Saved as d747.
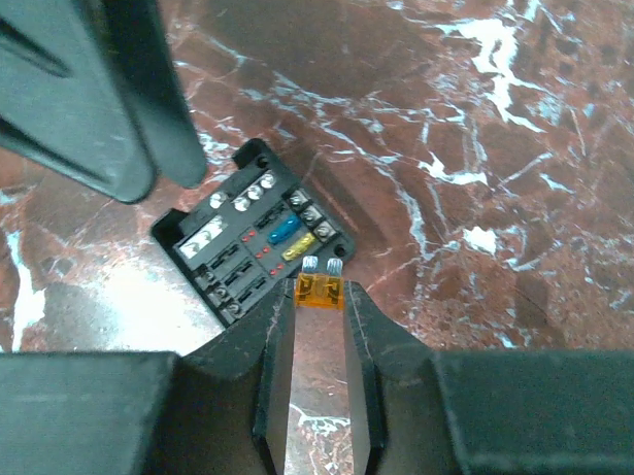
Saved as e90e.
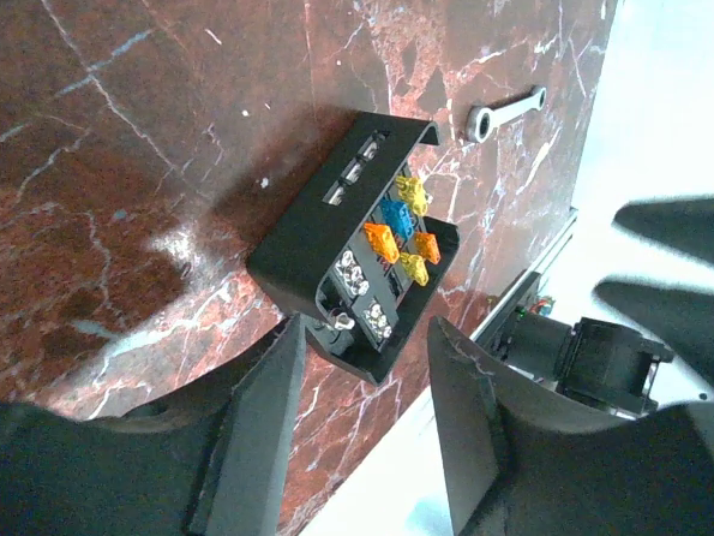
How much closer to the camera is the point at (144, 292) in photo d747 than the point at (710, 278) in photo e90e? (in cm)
35 cm
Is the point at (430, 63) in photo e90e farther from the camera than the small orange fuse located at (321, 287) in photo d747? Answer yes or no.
Yes
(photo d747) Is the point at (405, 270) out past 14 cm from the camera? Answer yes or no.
Yes
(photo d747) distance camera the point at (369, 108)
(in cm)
~26 cm
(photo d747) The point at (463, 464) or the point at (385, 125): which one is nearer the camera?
The point at (463, 464)
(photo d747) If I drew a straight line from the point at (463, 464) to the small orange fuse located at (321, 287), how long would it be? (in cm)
~12 cm
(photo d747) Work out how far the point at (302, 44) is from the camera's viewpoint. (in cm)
~27 cm
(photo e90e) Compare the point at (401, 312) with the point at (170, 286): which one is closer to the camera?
The point at (170, 286)
